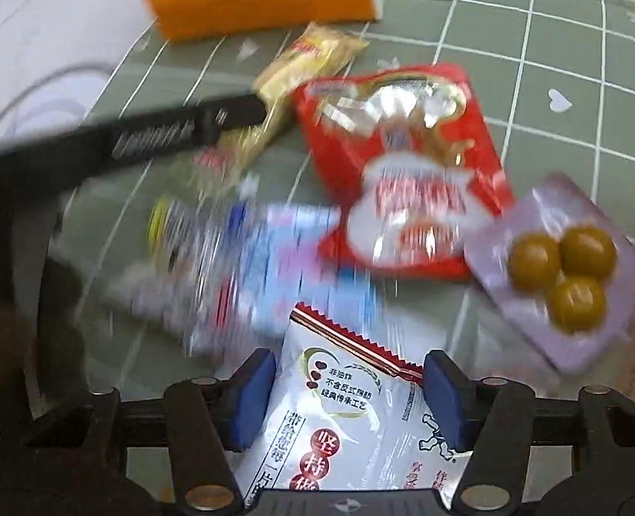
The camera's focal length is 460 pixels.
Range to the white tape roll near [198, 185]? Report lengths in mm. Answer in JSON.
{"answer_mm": null}
How far is point [122, 206] from where the picture was taken? Report lengths in mm. Answer in JSON.
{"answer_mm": 277}
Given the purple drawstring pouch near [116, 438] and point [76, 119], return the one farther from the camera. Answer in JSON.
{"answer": null}
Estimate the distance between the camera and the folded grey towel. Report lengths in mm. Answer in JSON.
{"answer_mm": null}
I want to know how far the red pouch near [405, 176] is from the camera. Report lengths in mm. Answer in JSON.
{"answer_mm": 217}
